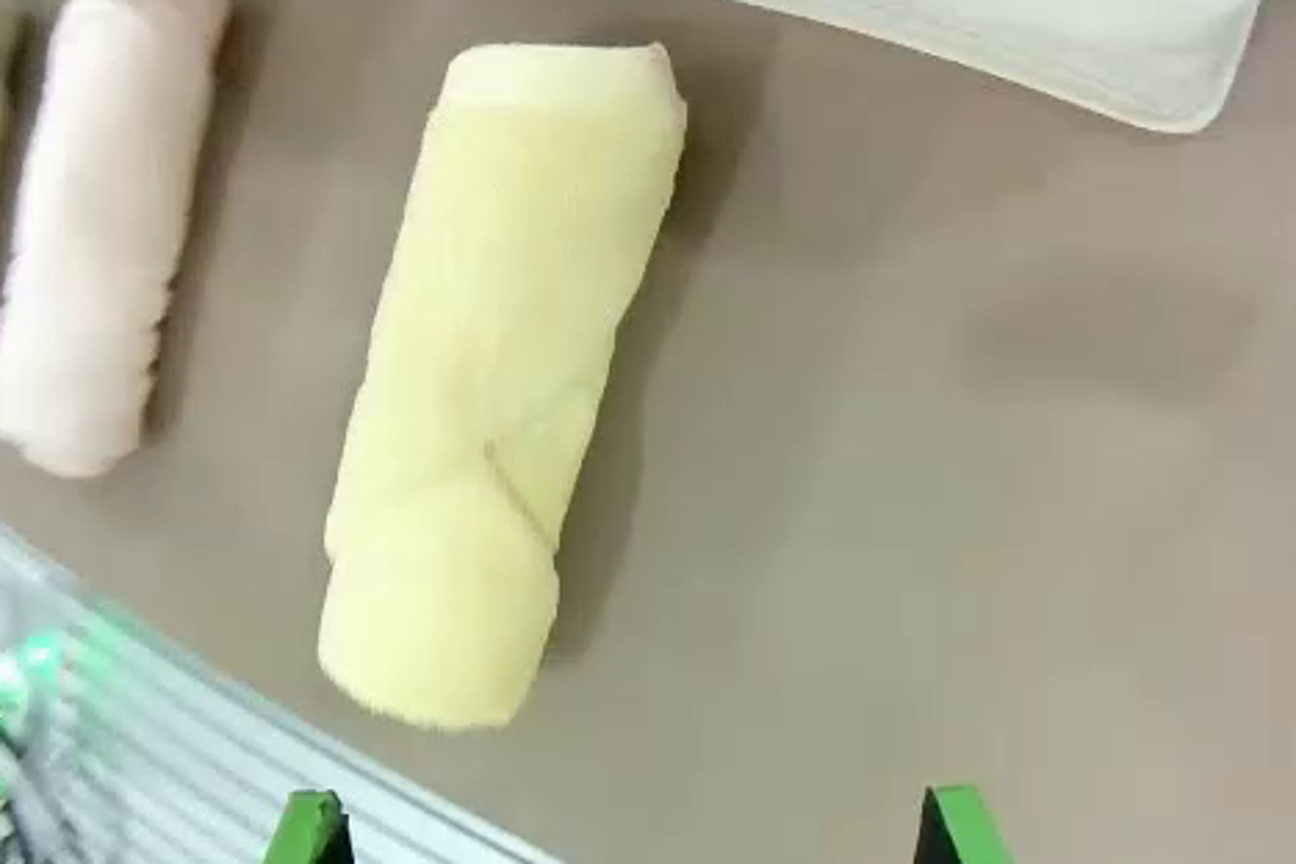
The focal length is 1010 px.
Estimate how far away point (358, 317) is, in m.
0.37
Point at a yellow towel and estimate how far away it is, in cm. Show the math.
Position in the image: (497, 383)
Opposite edges: (370, 341), (600, 402)
Size in the image = √((600 − 370)² + (402 − 341)²) = 238 px
Actual size ≈ 7.3 cm
Distance from the camera = focal length × actual size / size in the image = 1010 × 7.3 / 238 = 31.0 cm
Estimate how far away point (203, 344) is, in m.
0.40
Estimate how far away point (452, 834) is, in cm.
58.6
